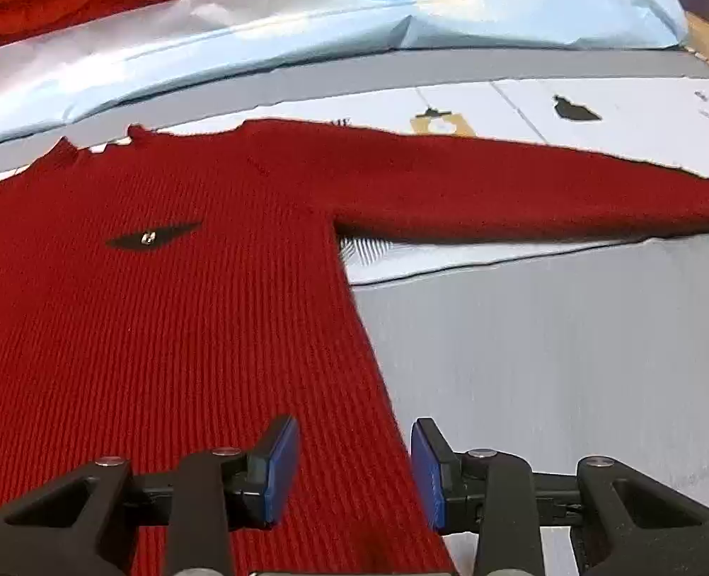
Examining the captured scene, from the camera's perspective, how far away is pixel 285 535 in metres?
0.243

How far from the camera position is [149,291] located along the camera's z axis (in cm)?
37.9

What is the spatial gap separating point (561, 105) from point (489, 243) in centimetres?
28.4

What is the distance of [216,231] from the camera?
42.0 cm

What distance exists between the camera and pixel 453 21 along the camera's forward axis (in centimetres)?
70.8

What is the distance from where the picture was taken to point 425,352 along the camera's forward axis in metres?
0.330

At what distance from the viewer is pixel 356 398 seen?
301 mm

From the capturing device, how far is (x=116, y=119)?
0.634 meters

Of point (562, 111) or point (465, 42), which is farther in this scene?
point (465, 42)

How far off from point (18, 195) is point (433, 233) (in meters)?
0.447

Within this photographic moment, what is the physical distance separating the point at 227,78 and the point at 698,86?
68.2 centimetres

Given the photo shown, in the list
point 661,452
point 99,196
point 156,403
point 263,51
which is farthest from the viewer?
point 263,51

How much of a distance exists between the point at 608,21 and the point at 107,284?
2.690ft

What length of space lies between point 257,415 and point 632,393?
0.229 metres

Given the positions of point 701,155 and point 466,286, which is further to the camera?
point 701,155

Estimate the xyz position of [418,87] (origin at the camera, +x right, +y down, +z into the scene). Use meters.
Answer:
(0.077, -0.244, 0.610)

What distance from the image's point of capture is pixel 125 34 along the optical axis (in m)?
0.754

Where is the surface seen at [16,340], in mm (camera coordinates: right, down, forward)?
(-264, 39, 353)

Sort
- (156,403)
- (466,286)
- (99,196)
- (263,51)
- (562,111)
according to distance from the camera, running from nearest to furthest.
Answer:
1. (156,403)
2. (466,286)
3. (99,196)
4. (562,111)
5. (263,51)

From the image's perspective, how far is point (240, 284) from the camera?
37.5cm

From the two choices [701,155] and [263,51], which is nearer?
[701,155]

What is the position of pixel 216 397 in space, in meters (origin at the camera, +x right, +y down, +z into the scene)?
(-0.083, 0.065, 0.308)

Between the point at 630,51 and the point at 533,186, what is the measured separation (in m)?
0.494
